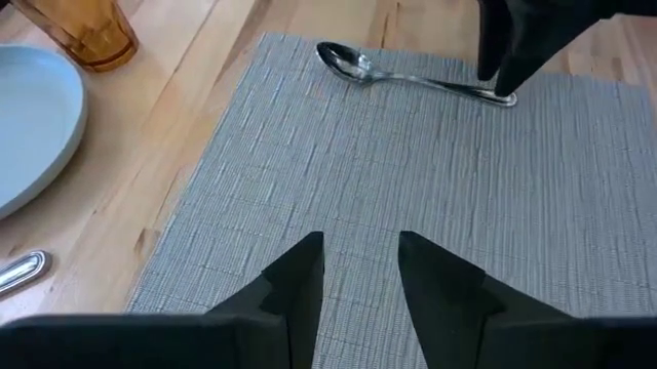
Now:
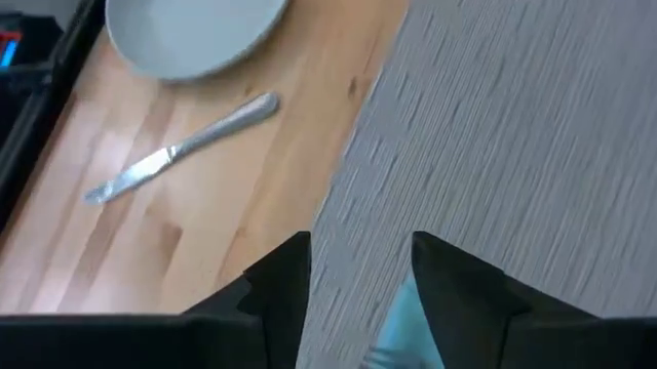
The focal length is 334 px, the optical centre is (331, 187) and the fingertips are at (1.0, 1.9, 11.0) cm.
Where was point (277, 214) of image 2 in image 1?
out of view
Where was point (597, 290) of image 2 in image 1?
out of view
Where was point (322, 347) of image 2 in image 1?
out of view
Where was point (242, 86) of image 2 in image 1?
[10, 244]
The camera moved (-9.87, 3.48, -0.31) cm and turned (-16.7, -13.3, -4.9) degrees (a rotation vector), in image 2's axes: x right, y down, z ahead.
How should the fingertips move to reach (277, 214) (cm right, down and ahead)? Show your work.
Match in image 1: out of view, so can't triangulate
Depth by eye ≈ 27.0 cm
Right of the camera = (x - centre x) * depth / focal length = (277 - 331) * 27.0 / 334 = -4.4 cm
Down from the camera = (y - centre y) * depth / focal length = (214 - 187) * 27.0 / 334 = 2.2 cm
Offset = (right, down, depth) - fingertips = (-4.4, 2.2, 27.0) - (1.0, 1.9, 11.0) = (-5.4, 0.3, 16.0) cm
Between the fingers? no
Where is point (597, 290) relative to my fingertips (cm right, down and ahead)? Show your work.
Match in image 1: out of view, so can't triangulate
Depth by eye ≈ 20.9 cm
Right of the camera ≈ 17.0 cm
Down from the camera ≈ 6.5 cm
Offset = (right, down, depth) - fingertips = (17.0, 6.5, 20.9) - (1.0, 1.9, 11.0) = (16.0, 4.6, 9.9) cm
Between the fingers? no
